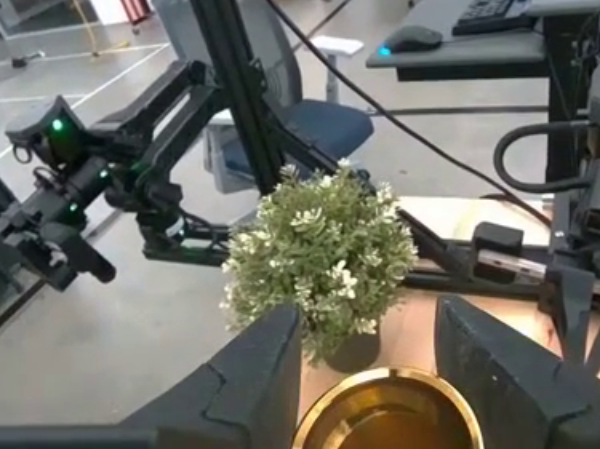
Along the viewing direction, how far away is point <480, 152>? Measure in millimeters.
2326
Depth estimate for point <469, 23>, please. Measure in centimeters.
103.9
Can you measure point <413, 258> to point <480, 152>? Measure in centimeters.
202.1
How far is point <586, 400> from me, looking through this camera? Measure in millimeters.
62
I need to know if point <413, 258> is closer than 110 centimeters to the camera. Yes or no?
Yes.
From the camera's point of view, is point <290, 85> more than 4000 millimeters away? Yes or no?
No.
